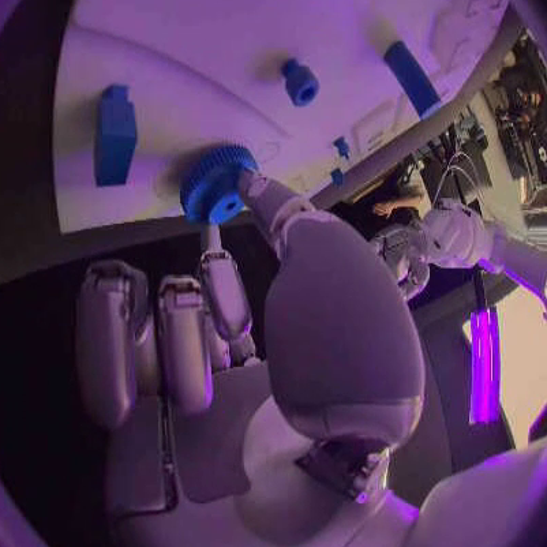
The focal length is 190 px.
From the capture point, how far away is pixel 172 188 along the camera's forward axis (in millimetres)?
118

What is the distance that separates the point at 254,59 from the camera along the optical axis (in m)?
0.053

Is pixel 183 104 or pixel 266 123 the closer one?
pixel 183 104

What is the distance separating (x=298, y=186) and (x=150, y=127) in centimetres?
22.2

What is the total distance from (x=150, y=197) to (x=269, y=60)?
108mm

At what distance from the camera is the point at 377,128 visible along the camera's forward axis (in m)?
0.177

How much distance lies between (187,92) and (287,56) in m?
0.046

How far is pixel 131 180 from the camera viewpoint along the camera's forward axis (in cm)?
8.6

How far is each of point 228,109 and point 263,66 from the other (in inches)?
1.26

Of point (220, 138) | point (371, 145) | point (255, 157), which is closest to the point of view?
point (220, 138)

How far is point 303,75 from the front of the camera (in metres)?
0.059

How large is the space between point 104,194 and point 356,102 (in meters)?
0.199

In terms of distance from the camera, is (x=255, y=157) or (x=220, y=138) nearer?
(x=220, y=138)

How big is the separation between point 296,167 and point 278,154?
5.0cm

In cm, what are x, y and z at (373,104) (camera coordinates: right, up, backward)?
(10.1, 13.0, -13.6)

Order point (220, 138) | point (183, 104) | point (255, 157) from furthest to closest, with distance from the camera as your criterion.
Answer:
1. point (255, 157)
2. point (220, 138)
3. point (183, 104)

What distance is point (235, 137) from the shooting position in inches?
4.21

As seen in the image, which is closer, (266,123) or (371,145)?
(266,123)

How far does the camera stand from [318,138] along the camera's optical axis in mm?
159

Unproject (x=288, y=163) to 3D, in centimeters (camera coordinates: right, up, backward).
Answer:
(1.7, 9.3, -18.1)

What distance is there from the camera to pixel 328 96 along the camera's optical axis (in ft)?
0.323

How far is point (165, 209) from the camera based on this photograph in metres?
0.137

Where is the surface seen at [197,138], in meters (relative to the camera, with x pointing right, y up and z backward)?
(-0.044, 0.062, -0.089)
